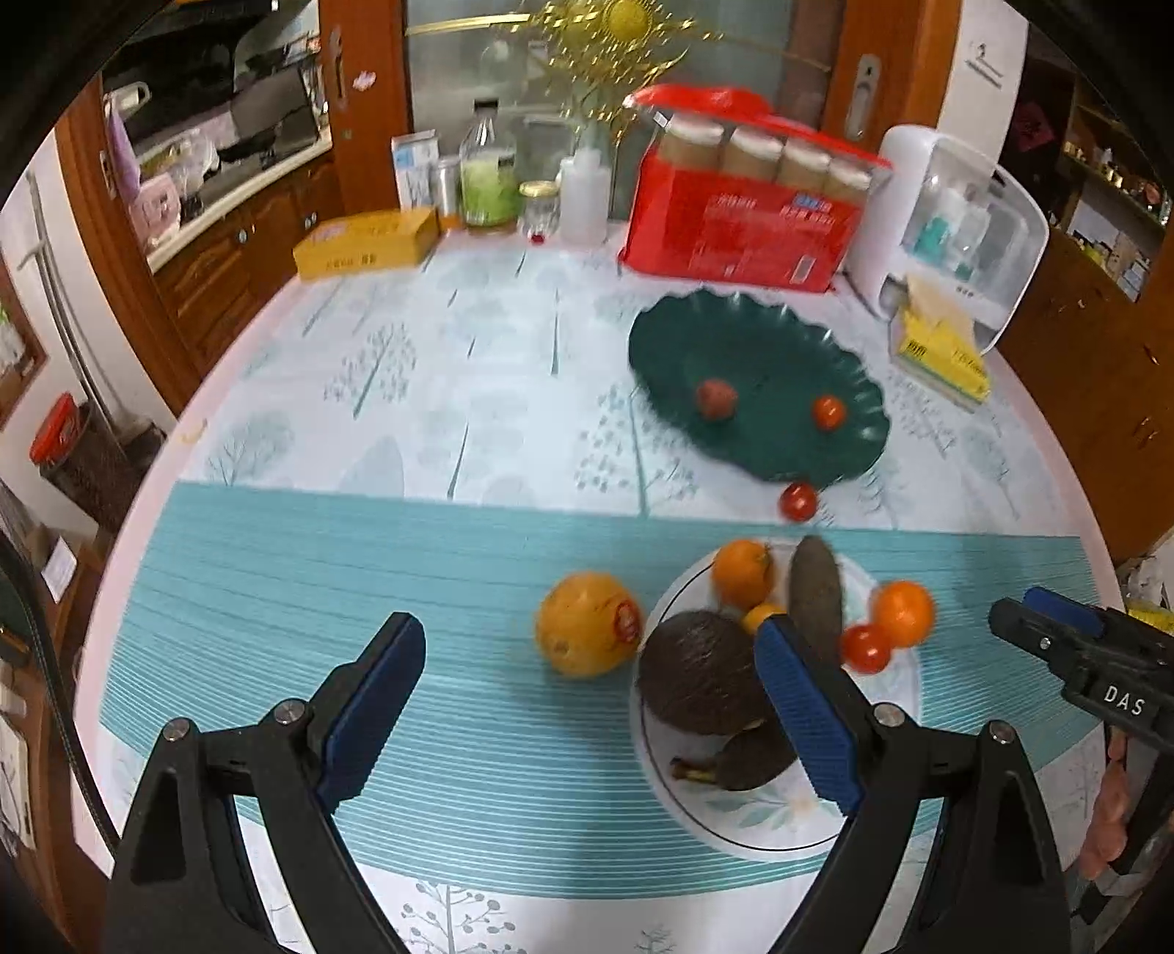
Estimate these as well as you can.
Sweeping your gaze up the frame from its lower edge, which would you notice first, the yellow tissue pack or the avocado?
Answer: the avocado
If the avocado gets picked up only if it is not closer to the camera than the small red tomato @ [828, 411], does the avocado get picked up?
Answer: no
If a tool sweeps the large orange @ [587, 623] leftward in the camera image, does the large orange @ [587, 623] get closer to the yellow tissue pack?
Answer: no
